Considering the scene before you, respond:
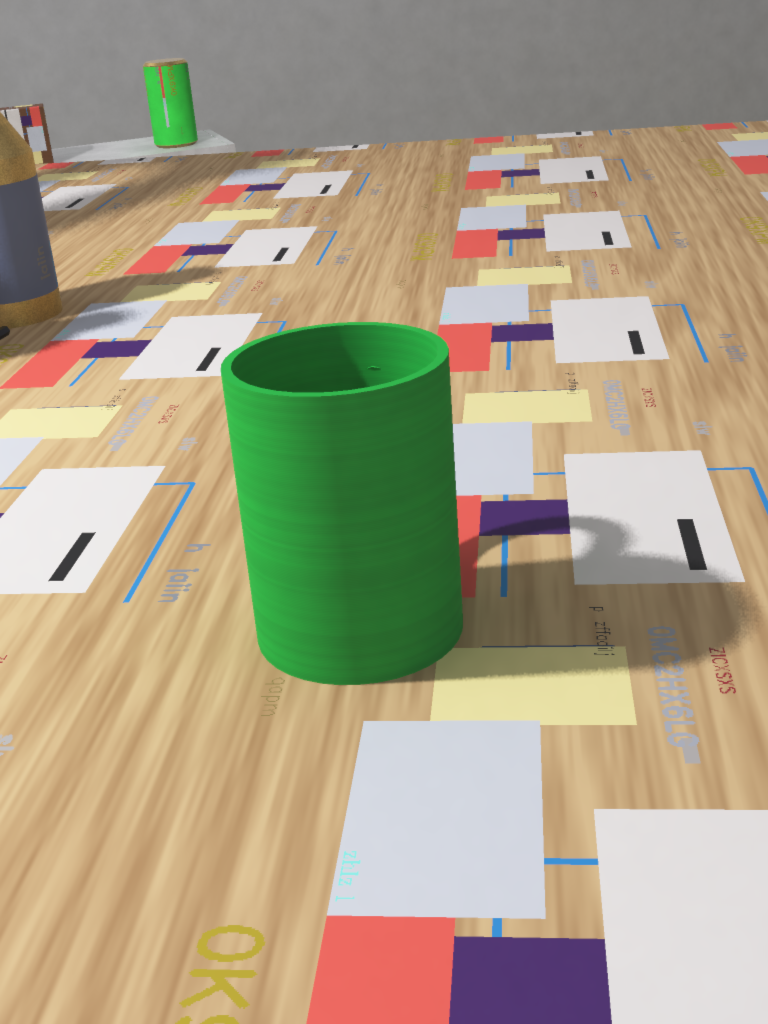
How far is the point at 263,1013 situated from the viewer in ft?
0.84

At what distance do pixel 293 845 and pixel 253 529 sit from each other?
9.6cm

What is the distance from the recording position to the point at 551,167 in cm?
107.1

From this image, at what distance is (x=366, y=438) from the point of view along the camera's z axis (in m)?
0.33

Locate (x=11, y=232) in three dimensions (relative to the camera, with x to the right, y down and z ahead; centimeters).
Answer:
(-21.7, -16.3, 71.7)

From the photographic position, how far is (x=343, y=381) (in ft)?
1.28

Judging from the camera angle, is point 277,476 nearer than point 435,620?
Yes

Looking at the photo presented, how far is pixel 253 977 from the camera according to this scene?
26.5cm

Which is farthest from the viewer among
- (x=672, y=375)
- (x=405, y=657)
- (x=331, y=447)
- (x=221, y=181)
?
(x=221, y=181)

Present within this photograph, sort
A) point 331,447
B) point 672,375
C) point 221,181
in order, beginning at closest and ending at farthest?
1. point 331,447
2. point 672,375
3. point 221,181

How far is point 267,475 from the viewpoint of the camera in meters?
0.34

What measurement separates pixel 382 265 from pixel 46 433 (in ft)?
1.01

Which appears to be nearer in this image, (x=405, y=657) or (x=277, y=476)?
(x=277, y=476)

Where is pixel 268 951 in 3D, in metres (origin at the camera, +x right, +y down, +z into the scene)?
(-0.026, 0.097, 0.272)

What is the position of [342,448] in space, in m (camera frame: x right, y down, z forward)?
(-0.011, -0.017, 0.332)

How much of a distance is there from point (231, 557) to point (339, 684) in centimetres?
9.7

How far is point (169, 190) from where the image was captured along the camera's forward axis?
1105 mm

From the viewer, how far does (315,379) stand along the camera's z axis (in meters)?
0.39

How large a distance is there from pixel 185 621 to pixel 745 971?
0.21 m

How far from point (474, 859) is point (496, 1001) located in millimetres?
43

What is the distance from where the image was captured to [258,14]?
3.88 m

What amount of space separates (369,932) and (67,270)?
0.68 m
